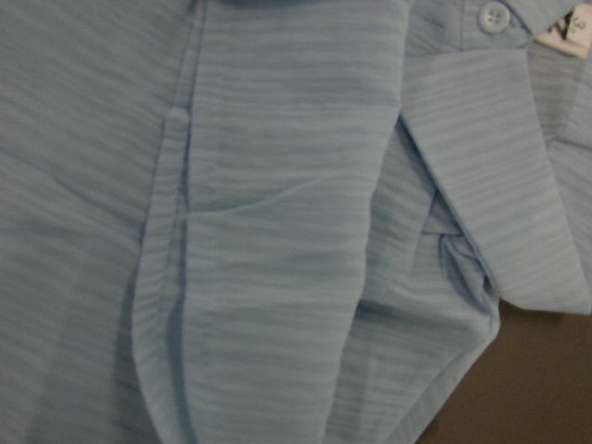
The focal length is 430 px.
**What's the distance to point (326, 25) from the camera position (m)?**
0.152

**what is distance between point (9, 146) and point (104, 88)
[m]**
0.033

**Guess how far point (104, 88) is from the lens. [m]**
0.135

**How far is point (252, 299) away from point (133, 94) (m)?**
0.076

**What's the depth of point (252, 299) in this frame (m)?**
0.142

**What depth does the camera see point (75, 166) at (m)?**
0.133

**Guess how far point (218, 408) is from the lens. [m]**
0.138

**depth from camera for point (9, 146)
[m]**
0.129

